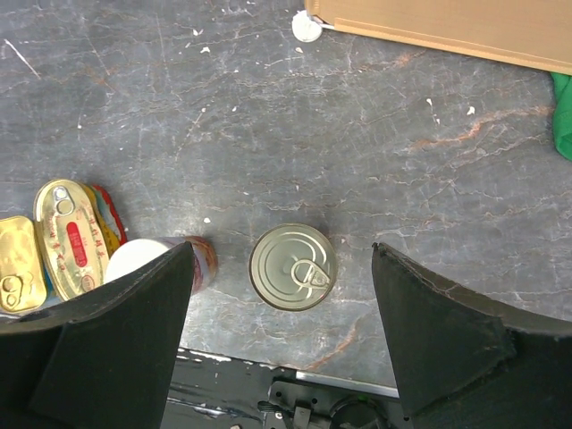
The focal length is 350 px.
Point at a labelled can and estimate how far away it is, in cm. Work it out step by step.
Pixel: (292, 258)
Endpoints: (249, 267), (336, 267)
Size in pixels = 336 − 249 = 87 px
Physical size ≈ 7.3 cm
Depth = focal length × physical size / size in pixels = 350 × 7.3 / 87 = 29.4 cm
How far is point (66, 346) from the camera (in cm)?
6.3
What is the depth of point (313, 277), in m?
0.291
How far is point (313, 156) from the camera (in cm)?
40.1
